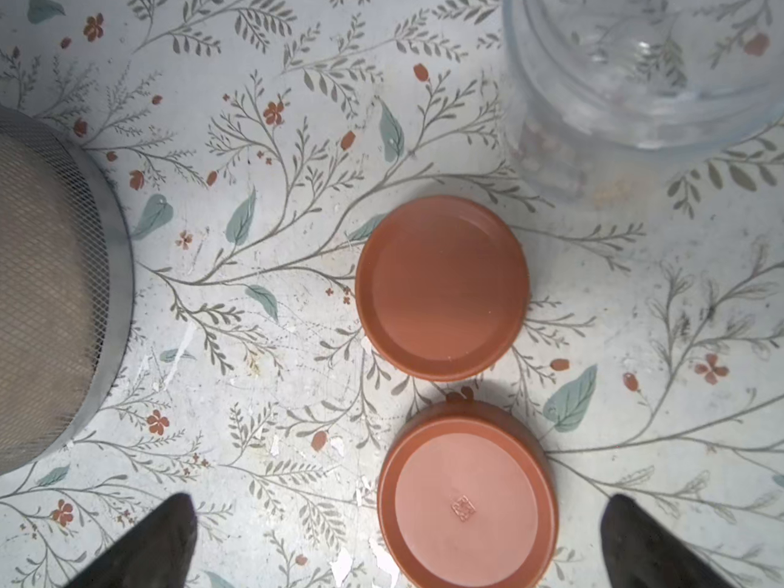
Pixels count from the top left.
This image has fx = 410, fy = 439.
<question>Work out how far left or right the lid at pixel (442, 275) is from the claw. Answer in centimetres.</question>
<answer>right by 1.7 cm</answer>
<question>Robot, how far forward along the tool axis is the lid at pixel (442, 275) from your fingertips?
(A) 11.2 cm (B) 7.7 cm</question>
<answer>A</answer>
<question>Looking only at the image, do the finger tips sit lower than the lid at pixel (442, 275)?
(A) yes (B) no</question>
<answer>A</answer>
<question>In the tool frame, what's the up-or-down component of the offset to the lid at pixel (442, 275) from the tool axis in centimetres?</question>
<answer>up by 0.6 cm</answer>
